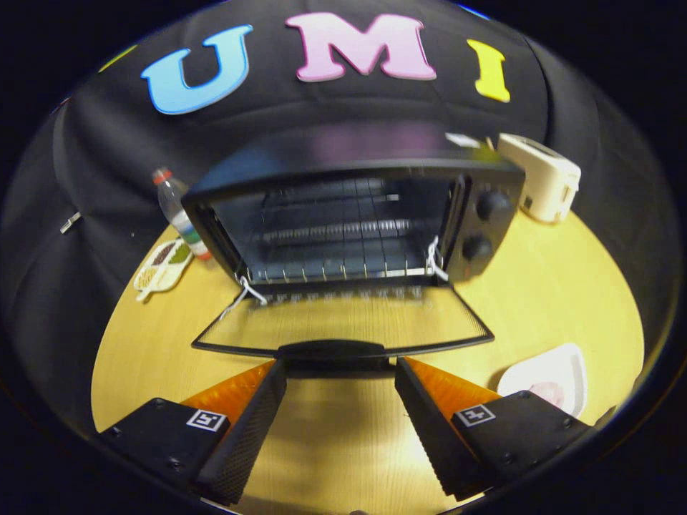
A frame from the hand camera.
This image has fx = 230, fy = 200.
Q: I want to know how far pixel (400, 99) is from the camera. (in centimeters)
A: 48.2 cm
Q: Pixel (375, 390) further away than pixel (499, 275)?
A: no
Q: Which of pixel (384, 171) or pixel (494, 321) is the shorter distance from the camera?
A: pixel (384, 171)
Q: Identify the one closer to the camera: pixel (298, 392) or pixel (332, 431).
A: pixel (332, 431)
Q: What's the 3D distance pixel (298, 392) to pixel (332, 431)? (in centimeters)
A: 7.1 cm
